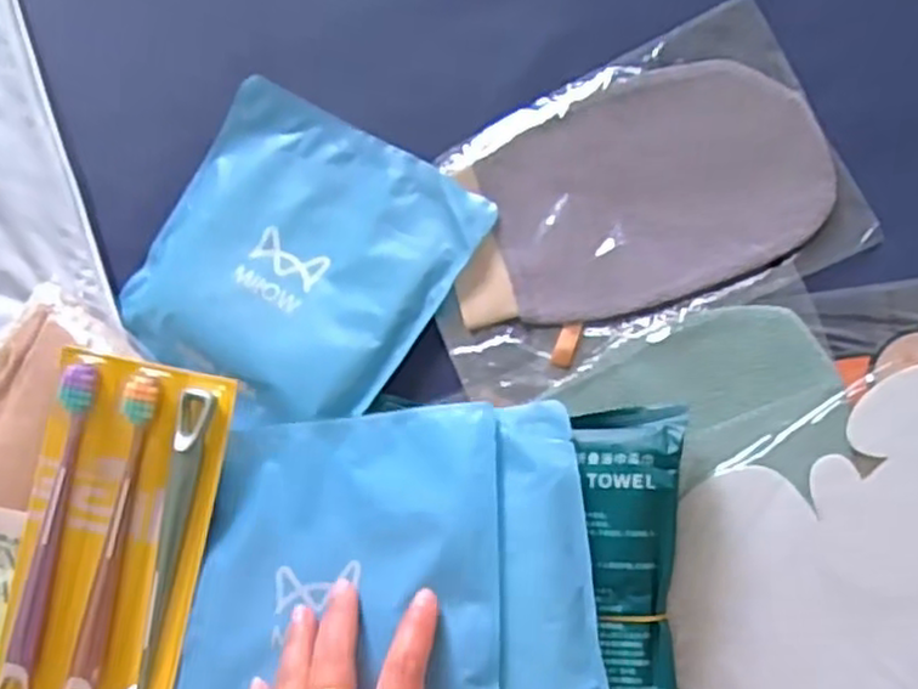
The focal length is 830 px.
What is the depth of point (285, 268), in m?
0.465
